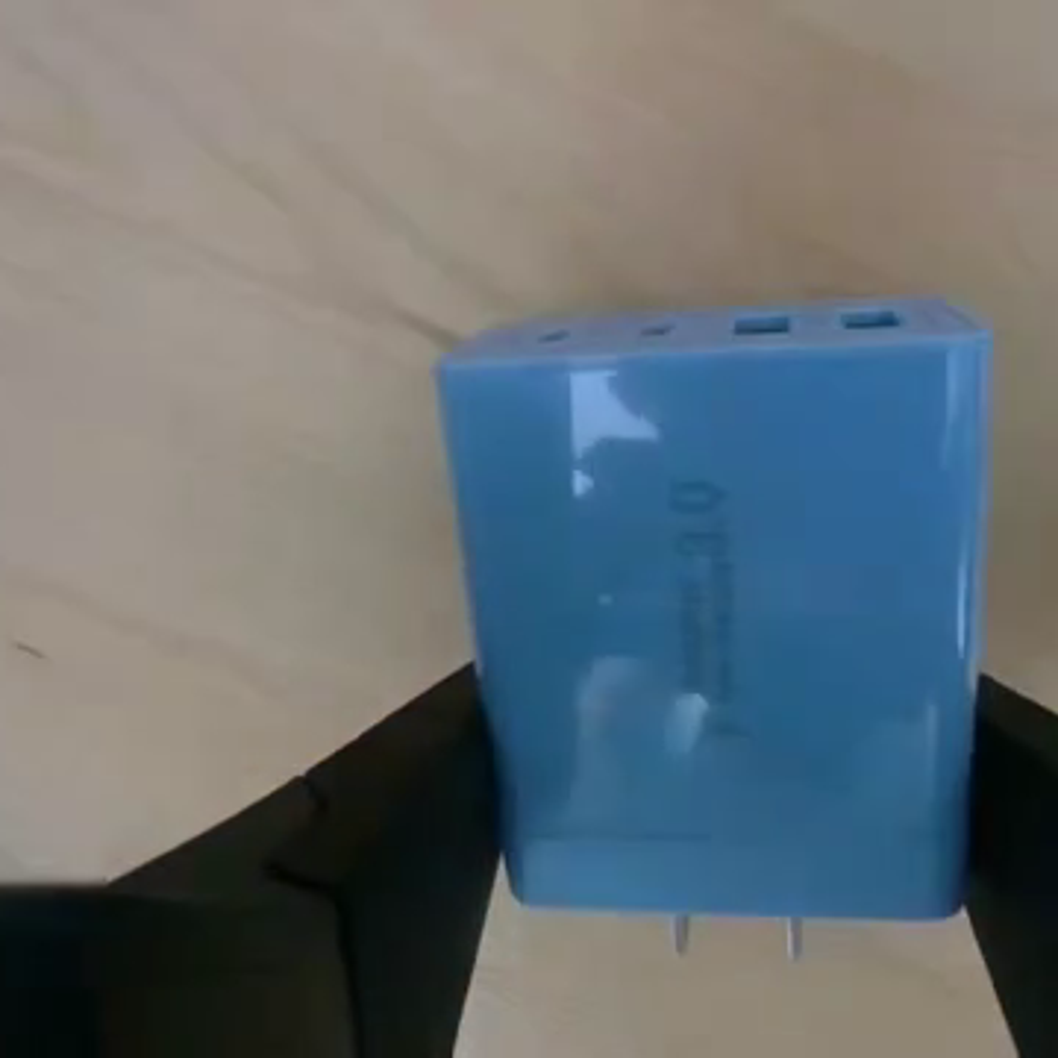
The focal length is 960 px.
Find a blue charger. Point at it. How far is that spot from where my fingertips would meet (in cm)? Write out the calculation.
Where the fingertips would meet: at (714, 704), depth ≈ 11.0 cm
Blue charger: at (712, 601), depth ≈ 8.3 cm
Ahead = object depth - fingertip depth = 8.3 - 11.0 = -2.7 cm
Right of the fingertips ≈ -0.3 cm
Down from the fingertips ≈ -1.4 cm
Total distance = sqrt(ahead^2 + right^2 + down^2) = sqrt((-2.7)^2 + (-0.3)^2 + (-1.4)^2) = 3.1 cm
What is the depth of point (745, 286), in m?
0.101
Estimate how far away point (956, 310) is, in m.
0.089
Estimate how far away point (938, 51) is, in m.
0.091
